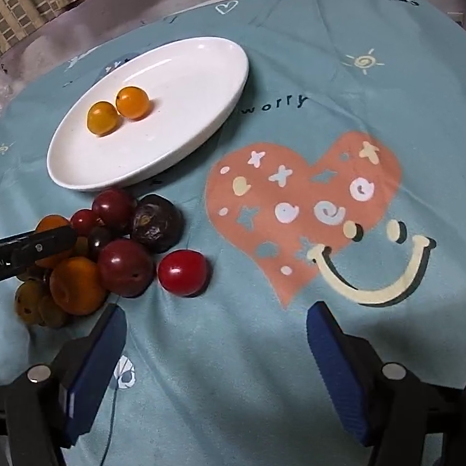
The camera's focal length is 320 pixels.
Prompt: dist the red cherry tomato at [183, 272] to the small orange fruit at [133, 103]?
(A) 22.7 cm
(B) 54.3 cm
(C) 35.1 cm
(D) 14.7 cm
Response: (A) 22.7 cm

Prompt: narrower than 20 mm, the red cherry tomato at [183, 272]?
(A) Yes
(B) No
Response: (B) No

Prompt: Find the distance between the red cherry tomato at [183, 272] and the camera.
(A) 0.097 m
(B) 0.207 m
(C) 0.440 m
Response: (B) 0.207 m

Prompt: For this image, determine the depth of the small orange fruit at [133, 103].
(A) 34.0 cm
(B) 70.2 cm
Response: (A) 34.0 cm

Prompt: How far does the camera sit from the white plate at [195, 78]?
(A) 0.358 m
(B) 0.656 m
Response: (A) 0.358 m

